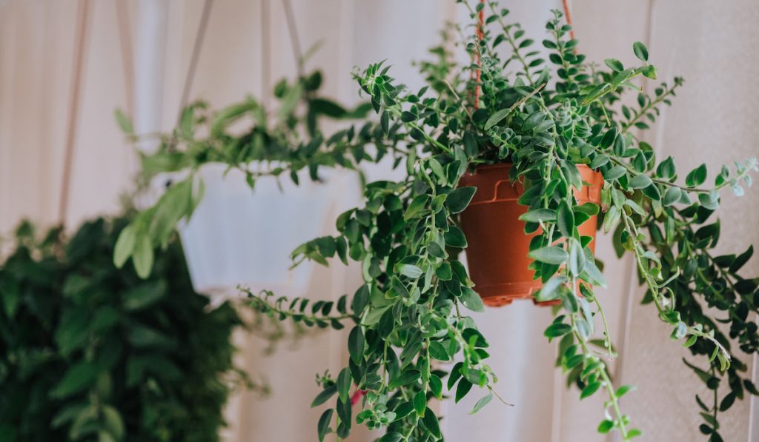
Ranking the terracotta pot near (508, 233) and the white hanging planter by depth, the farther comes out as the white hanging planter.
The breadth of the terracotta pot near (508, 233) is about 15.8 centimeters.
Side to side, the width of the white hanging planter is about 19.2 centimeters.
